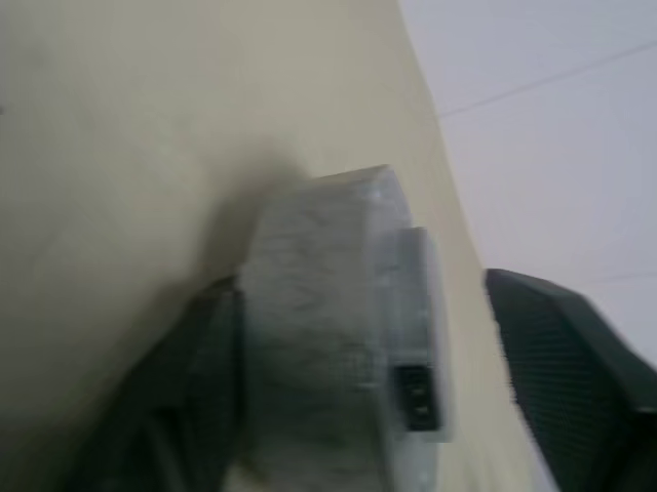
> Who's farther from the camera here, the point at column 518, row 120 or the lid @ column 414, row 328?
My answer is the point at column 518, row 120.
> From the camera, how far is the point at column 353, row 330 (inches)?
The depth is 3 inches.
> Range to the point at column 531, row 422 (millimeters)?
Roughly 79 millimeters from the viewpoint.
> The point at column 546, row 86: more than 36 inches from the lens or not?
no
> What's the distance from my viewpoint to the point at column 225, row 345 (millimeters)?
Close to 74 millimeters.
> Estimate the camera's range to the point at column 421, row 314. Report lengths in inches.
About 3 inches.
